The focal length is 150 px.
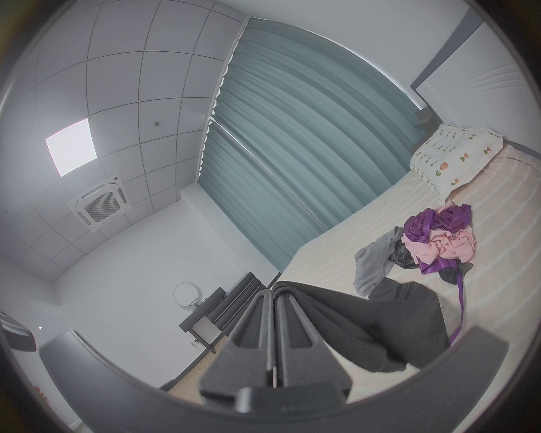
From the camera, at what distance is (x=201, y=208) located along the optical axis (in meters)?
2.996

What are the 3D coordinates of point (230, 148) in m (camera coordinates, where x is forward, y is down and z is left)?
(2.189, -1.105, 0.646)

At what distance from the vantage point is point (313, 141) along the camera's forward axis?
146.9 centimetres

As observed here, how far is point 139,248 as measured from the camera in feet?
7.527

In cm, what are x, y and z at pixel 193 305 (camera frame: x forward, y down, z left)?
(229.9, 167.3, 143.2)

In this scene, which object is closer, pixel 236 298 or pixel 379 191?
pixel 379 191

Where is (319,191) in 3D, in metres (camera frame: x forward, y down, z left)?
(1.727, -0.306, -0.611)

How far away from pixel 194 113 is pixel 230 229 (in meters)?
2.277

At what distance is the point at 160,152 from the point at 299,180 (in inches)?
86.38

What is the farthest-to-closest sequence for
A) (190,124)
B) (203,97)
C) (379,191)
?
(190,124) > (203,97) > (379,191)

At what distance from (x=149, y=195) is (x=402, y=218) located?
11.503 ft

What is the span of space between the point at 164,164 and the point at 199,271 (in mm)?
2133

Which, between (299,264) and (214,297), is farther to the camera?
(214,297)

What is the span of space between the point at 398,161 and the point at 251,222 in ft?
8.044

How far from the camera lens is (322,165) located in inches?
60.96

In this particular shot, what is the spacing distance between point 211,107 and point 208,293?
333.6 cm

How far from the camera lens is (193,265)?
2.672 meters

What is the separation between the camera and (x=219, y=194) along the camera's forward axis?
2964mm

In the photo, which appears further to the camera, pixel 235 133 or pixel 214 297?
pixel 214 297

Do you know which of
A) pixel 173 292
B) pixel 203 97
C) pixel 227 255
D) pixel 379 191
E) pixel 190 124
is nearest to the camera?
pixel 379 191

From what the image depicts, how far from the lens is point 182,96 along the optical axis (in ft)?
4.685

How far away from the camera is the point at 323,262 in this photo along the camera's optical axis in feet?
3.343

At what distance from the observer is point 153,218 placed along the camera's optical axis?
2715 mm
